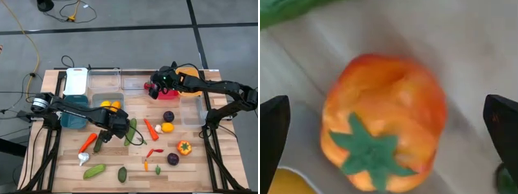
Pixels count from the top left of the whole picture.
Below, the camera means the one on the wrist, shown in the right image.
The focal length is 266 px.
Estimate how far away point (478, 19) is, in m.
0.161
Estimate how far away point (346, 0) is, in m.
0.179
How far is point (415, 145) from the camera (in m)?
0.129
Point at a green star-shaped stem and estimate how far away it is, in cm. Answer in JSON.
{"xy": [372, 153], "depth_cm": 13.7}
